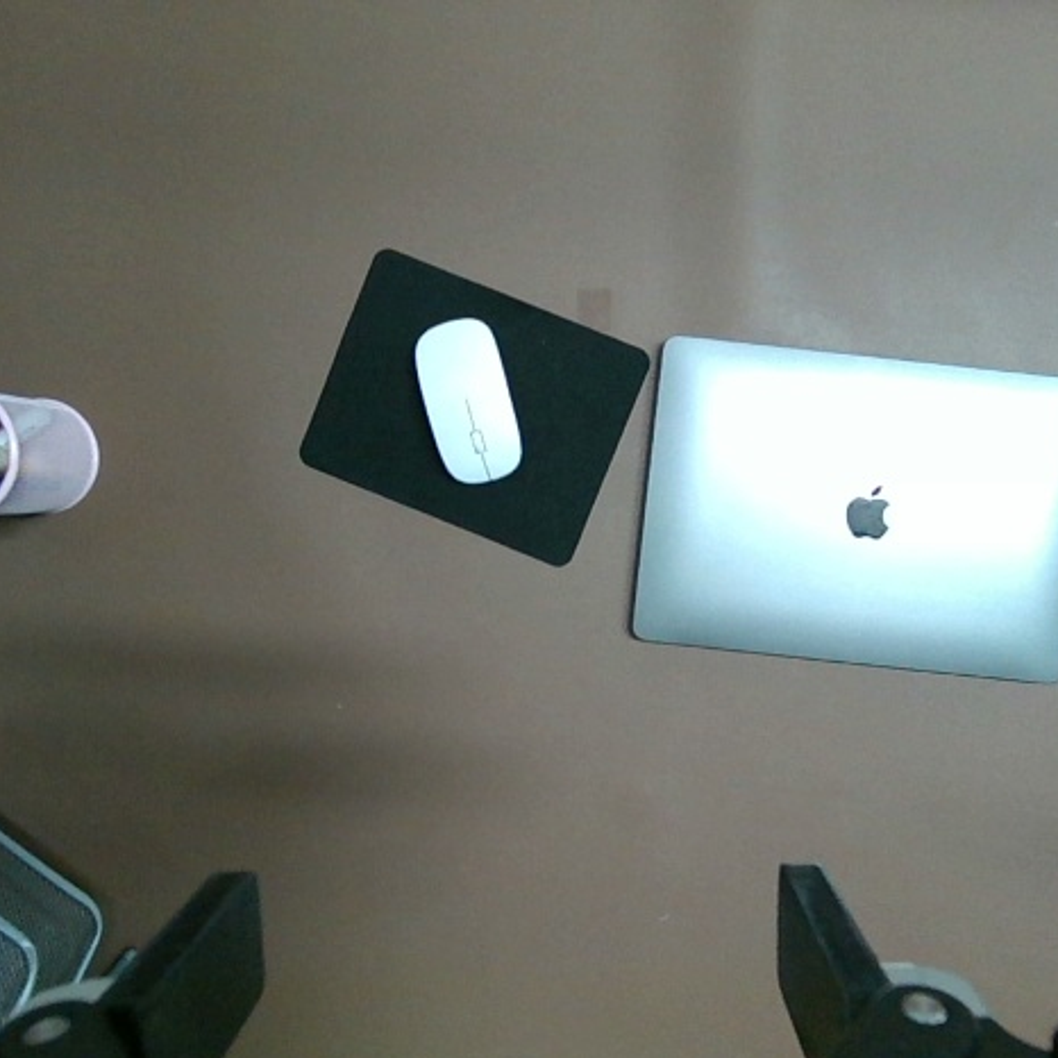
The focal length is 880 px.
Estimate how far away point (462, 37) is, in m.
0.603
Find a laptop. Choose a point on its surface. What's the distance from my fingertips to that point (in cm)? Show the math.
Where the fingertips would meet: pixel (524, 887), depth: about 16.4 cm
Laptop: pixel (852, 509), depth: about 60.7 cm
Forward = object depth - fingertip depth = 60.7 - 16.4 = 44.3 cm
Right of the fingertips: about 19.9 cm
Down from the fingertips: about -9.3 cm
Total distance = sqrt(forward^2 + right^2 + down^2) = sqrt(44.3^2 + 19.9^2 + (-9.3)^2) = 49.4 cm
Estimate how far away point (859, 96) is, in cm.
59.8
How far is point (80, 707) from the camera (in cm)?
64.0
